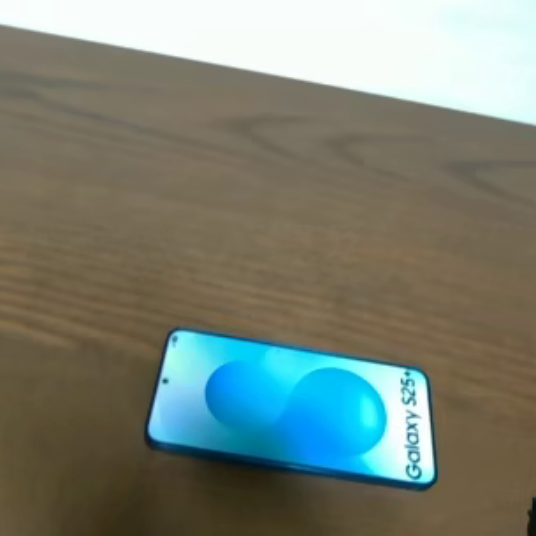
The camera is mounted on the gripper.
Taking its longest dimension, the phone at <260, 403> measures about 6.1 inches.
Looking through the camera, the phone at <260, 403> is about 12.4 inches away.
